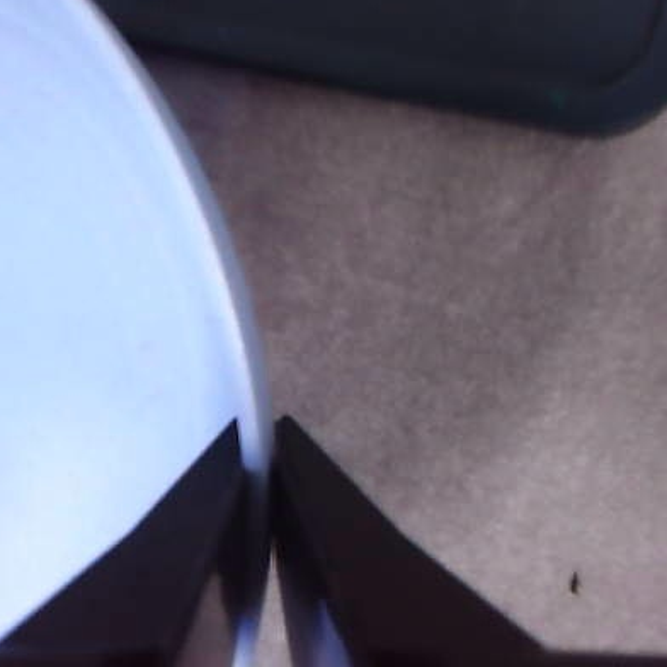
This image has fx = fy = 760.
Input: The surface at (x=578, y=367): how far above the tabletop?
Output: 0.0 cm
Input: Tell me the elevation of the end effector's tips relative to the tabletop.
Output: 11.6 cm
